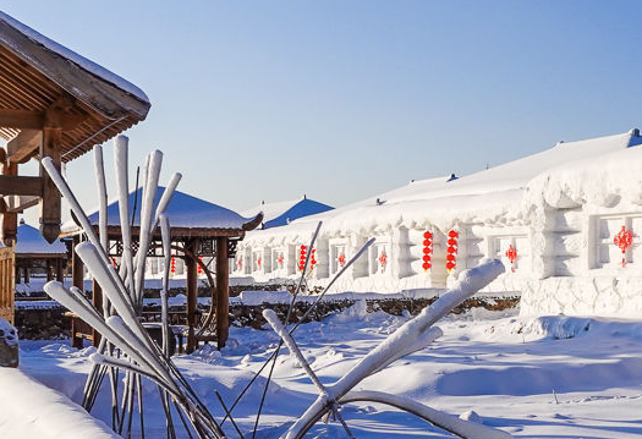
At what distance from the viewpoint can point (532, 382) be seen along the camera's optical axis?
950 centimetres

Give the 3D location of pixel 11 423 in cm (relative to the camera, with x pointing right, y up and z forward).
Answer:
(-123, -81, 402)

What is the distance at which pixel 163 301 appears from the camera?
387 centimetres

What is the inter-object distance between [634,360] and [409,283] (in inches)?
626

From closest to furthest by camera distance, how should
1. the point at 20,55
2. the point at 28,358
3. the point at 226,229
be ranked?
the point at 20,55, the point at 28,358, the point at 226,229

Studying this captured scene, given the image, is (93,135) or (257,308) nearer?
(93,135)

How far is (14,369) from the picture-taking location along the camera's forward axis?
20.4ft

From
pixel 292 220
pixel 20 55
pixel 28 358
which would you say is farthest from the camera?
pixel 292 220

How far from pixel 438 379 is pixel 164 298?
18.7 ft

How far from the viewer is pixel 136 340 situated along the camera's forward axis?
3.47m

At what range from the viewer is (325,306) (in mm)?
22851

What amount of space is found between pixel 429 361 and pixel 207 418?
7256mm

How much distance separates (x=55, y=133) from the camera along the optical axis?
10.2 meters

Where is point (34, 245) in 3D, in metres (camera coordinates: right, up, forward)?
(-6.91, -0.60, 24.14)

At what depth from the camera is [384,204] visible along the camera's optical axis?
28.4 meters

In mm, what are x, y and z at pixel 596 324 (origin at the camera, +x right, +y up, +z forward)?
(4020, -1539, 13715)

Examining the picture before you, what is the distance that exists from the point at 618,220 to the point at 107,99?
31.3 ft

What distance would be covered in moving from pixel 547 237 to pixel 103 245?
1386 cm

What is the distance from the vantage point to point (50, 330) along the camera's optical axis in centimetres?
1879

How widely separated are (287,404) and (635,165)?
953 cm

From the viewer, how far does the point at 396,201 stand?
2877 centimetres

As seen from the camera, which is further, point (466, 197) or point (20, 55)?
point (466, 197)
